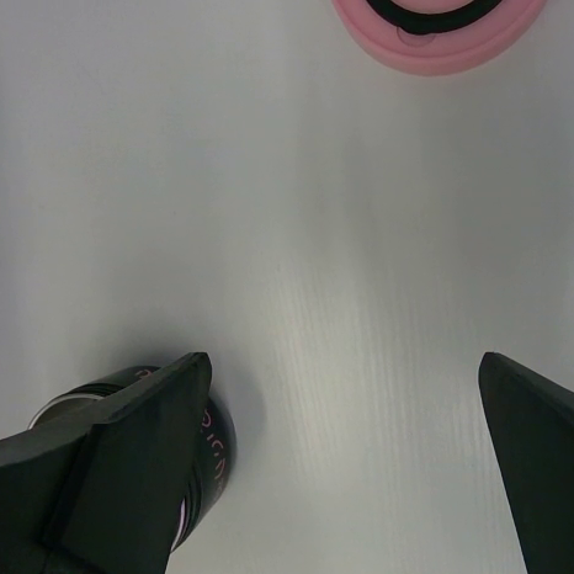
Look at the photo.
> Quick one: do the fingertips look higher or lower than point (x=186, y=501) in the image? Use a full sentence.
The fingertips are higher in the image.
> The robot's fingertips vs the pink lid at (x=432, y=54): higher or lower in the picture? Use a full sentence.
The robot's fingertips are lower in the picture.
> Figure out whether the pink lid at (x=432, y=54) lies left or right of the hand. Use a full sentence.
Measured against the claw, the pink lid at (x=432, y=54) lies right.
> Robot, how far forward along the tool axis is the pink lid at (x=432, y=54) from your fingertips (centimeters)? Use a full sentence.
Ignoring sideways offset, the pink lid at (x=432, y=54) is ahead of the fingertips along the gripper's pointing direction by 17.4 cm.
